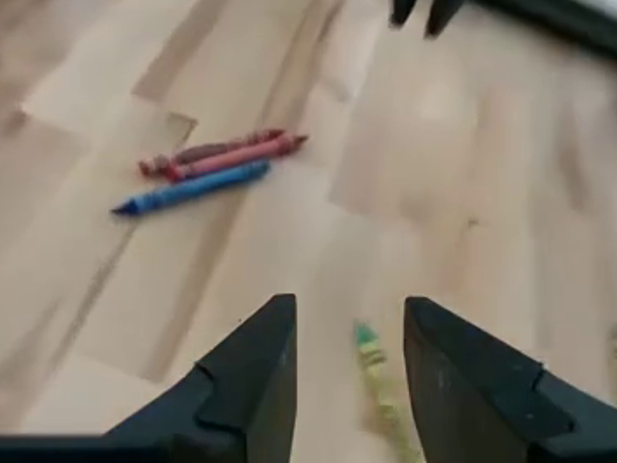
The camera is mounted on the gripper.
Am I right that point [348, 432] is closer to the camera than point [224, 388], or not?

Nope

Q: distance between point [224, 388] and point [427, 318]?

0.041 m

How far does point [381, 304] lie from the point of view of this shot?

0.300 m

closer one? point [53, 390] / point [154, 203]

Point [53, 390]

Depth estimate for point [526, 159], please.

0.411 m

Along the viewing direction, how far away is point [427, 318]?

0.095 m

